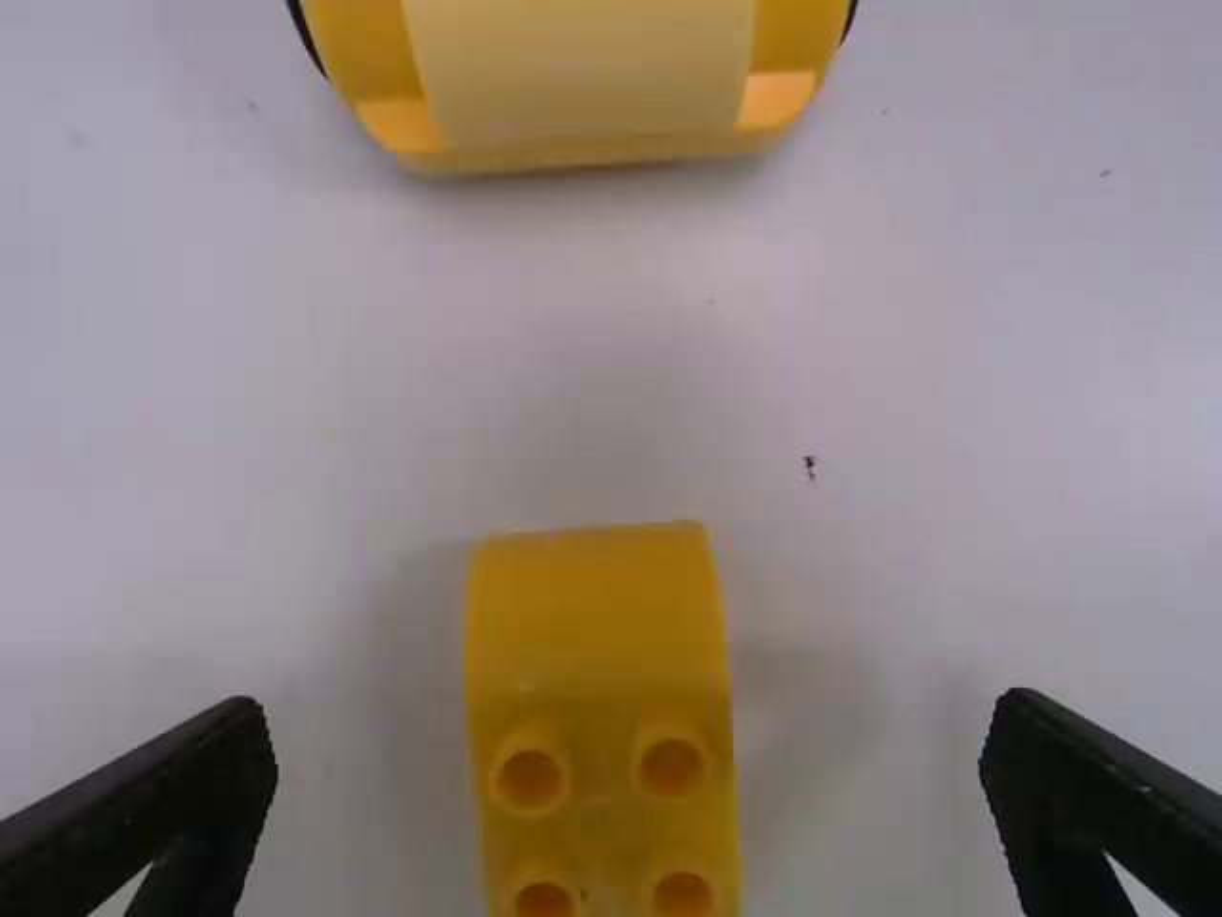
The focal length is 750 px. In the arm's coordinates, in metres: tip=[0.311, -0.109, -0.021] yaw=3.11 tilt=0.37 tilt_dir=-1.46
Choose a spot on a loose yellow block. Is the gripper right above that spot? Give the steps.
Loose yellow block: at (600, 686)
Going straight down, the gripper lands at: (631, 736)
Gap right in the image ≈ -0.002 m
Gap up in the image ≈ 0.011 m
Image right, in the arm's axes = (cos(yaw), sin(yaw)) = (cos(3.11), sin(3.11)) = (-1.000, 0.032)
Image up, in the arm's axes = (-sin(yaw), cos(yaw)) = (-0.032, -1.000)
Move = gap right * image right + gap up * image up = -0.002 * (-1.000, 0.032) + 0.011 * (-0.032, -1.000) = (0.002, -0.011) m
Goal = tip + move = (0.311, -0.109) + (0.002, -0.011) = (0.313, -0.120) m
Distance to move = sqrt(0.002^2 + (-0.011)^2) = 0.011 m
Lined up (within 0.02 m)? 0.011 < 0.02, so yes
